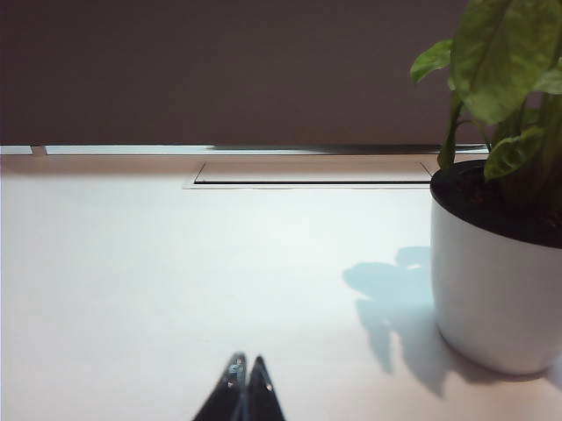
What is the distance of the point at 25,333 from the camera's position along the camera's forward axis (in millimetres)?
333

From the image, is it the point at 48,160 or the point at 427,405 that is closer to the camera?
the point at 427,405

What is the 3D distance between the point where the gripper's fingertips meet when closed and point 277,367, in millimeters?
218

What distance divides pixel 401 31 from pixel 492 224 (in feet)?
1.576

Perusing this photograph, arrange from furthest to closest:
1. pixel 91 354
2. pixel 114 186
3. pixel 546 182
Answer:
1. pixel 114 186
2. pixel 91 354
3. pixel 546 182

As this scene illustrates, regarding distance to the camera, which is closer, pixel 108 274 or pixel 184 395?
pixel 184 395

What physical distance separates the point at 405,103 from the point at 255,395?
0.663 meters

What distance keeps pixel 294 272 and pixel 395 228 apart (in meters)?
0.153

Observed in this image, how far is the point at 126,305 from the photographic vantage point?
36.3 centimetres

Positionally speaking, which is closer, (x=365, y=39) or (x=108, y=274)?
(x=108, y=274)

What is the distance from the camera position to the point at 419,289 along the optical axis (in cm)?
37.9

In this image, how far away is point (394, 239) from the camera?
462 mm

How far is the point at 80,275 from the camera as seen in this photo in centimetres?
40.4

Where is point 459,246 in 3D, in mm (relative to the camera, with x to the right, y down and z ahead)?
(110, 22, 256)

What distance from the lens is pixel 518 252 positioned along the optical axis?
0.745ft

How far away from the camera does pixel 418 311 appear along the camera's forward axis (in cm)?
35.2

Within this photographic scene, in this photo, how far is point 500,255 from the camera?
235mm

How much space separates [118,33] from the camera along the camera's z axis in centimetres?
62.6

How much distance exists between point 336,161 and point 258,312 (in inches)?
15.74

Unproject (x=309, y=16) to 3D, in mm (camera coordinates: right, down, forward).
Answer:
(32, -297, 608)

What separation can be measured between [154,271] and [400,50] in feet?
1.638

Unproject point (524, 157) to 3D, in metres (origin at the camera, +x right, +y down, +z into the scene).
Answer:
(0.129, -0.030, 0.219)

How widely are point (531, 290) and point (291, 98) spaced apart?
1.689 feet

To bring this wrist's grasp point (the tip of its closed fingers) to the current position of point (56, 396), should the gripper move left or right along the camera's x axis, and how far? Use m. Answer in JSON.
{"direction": "left", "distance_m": 0.152}

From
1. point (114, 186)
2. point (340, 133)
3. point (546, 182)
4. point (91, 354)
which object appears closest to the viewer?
point (546, 182)

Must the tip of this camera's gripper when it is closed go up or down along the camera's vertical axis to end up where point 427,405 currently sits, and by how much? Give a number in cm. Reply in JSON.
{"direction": "down", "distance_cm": 9.3}

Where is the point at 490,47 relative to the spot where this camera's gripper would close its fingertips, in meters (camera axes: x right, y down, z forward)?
(0.104, -0.115, 0.093)
